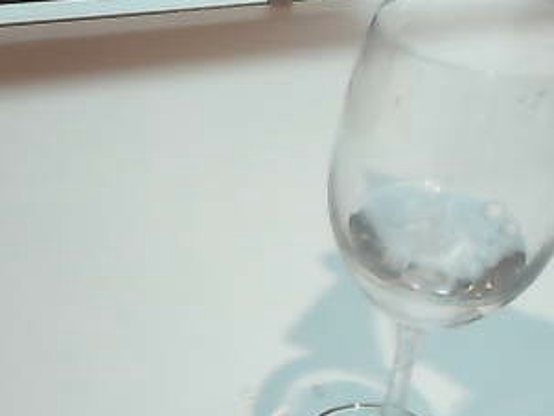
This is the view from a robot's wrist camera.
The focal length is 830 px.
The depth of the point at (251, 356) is 0.399 metres.
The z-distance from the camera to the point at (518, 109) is 0.218 metres.
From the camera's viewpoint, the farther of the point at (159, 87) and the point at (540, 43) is the point at (159, 87).
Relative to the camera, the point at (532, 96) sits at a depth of 0.217 metres.
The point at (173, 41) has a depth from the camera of 0.681 metres.
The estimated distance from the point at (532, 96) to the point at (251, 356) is 0.222 metres.
